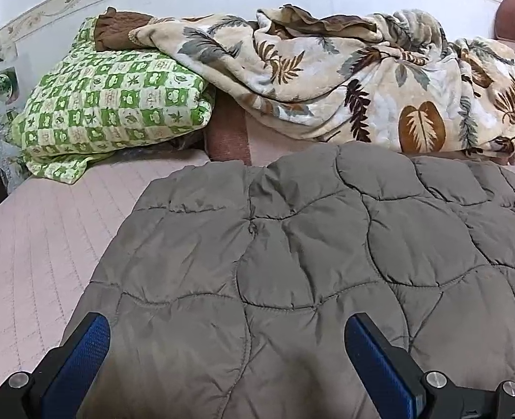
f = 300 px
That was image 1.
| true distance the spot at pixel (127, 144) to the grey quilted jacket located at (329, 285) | 0.55 meters |
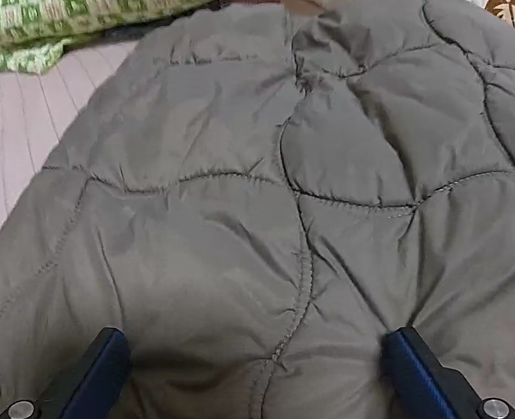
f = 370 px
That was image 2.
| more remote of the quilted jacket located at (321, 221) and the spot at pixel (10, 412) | The quilted jacket located at (321, 221) |
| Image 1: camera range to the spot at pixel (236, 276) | 0.20 meters |
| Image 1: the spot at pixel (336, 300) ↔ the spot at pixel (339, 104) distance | 0.49 meters |
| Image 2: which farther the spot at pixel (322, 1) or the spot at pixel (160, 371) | The spot at pixel (322, 1) |
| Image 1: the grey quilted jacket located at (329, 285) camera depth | 0.18 meters |
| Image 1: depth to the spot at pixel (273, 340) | 0.16 meters |
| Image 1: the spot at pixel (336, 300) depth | 0.17 meters |
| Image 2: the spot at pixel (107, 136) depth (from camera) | 0.17 meters |
